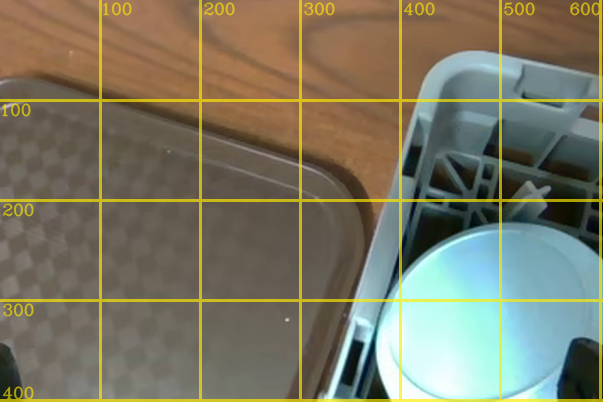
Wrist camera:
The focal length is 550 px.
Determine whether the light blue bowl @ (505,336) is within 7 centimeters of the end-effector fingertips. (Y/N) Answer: N
